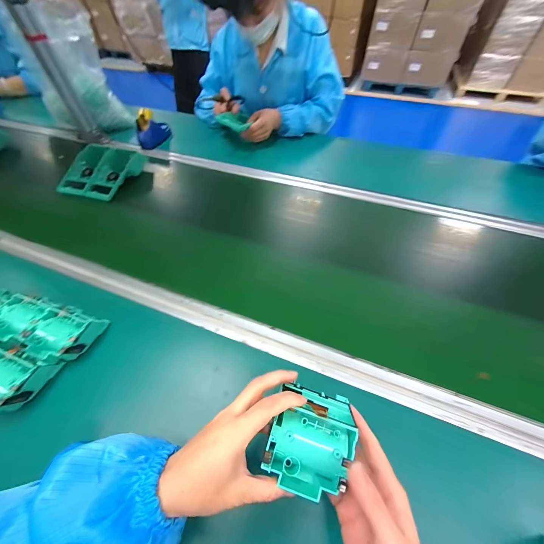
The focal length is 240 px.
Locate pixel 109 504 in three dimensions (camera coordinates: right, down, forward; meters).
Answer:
(-0.120, 0.172, 0.178)

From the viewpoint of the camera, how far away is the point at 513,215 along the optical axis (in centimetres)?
85.0

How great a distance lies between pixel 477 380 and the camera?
570 millimetres

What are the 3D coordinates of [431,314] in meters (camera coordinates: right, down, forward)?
(0.954, 0.253, 1.441)

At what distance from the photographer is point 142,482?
19.0 cm

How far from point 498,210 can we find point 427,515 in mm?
1011

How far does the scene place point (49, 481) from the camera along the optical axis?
19.1 cm

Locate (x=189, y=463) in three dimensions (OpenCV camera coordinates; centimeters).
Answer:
(-6.7, 15.6, 19.6)

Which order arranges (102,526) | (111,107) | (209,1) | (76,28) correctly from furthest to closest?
(111,107), (76,28), (209,1), (102,526)

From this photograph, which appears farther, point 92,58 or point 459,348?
point 92,58

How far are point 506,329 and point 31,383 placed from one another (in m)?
1.76

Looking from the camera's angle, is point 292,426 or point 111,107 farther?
point 111,107

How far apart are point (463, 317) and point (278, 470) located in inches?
61.28

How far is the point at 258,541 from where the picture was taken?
293mm

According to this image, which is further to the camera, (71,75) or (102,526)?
(71,75)

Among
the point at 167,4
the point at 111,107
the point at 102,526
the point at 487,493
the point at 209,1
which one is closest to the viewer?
the point at 102,526

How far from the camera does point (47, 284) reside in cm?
57.1

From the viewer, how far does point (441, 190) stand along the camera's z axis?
3.283ft

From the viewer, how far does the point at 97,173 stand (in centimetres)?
63.2

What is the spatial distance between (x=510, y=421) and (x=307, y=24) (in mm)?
1044

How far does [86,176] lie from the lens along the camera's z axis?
64.9 centimetres

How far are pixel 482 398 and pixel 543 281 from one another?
0.94 meters

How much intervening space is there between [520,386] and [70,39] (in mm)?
1388
